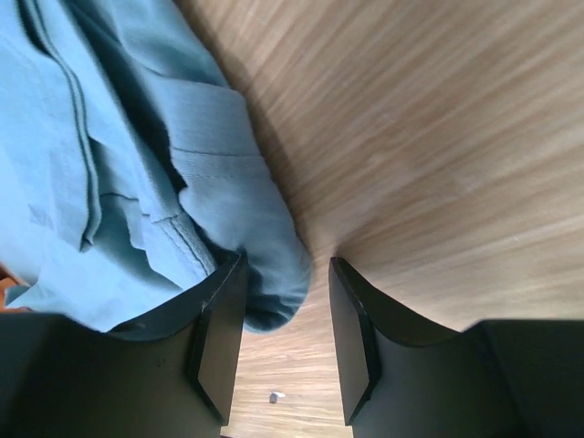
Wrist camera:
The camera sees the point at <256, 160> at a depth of 13 cm.
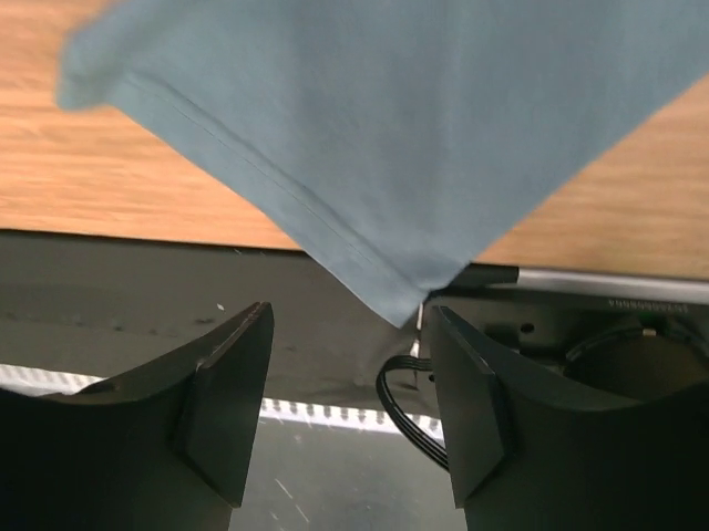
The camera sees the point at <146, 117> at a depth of 19 cm.
